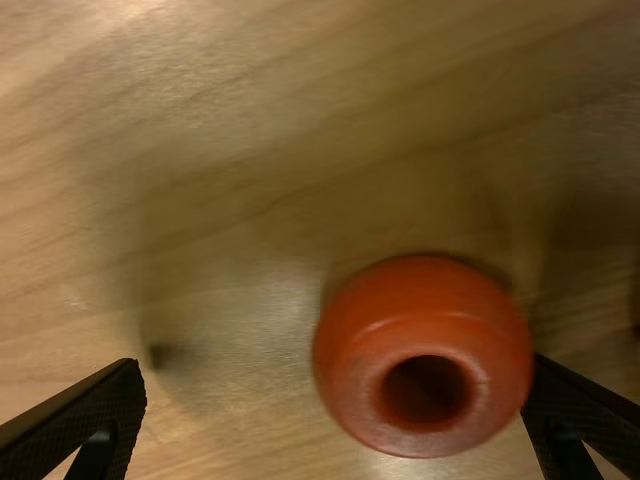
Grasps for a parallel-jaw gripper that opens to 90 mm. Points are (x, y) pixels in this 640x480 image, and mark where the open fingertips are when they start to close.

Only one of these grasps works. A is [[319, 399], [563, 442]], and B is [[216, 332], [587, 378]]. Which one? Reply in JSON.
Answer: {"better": "B", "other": "slips"}

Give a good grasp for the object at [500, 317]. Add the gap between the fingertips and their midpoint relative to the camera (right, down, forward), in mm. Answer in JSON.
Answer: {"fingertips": [[266, 321], [550, 347]], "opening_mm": 62, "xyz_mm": [18, 21, 85]}

